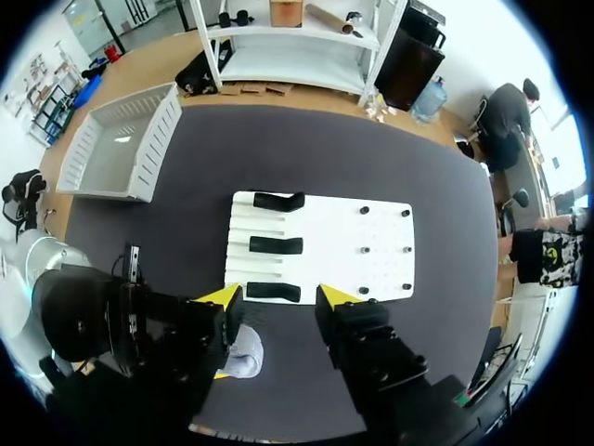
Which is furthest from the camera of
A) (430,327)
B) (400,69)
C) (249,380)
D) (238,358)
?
(400,69)

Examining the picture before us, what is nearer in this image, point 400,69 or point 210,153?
point 210,153

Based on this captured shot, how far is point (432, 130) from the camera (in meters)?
1.257

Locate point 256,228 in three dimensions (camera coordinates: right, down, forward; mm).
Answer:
(-41, 16, 276)

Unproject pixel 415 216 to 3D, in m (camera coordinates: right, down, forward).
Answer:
(0.230, -0.002, 0.294)

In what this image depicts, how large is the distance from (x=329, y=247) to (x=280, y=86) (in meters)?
1.414

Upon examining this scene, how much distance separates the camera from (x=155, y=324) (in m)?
0.238

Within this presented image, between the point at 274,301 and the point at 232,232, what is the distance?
11.4 cm

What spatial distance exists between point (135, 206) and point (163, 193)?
0.226 ft

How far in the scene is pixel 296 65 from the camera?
1.173 metres

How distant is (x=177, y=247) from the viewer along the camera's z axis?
0.273 m

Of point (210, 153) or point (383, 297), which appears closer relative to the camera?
point (383, 297)

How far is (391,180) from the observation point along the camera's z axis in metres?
0.308

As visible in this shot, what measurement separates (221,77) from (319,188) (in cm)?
142.9

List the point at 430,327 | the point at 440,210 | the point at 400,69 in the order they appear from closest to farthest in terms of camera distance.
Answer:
the point at 430,327, the point at 440,210, the point at 400,69

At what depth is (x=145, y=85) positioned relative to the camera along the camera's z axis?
1.353 m

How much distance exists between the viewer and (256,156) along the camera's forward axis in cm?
31.3

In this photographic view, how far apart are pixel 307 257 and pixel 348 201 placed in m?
0.106

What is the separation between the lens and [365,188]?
303mm

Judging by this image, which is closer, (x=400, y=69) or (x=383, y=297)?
(x=383, y=297)

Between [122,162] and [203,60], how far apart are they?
154.2 cm

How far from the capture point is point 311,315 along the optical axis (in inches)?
10.01

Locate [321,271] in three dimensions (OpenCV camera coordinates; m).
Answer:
(0.050, 0.077, 0.264)
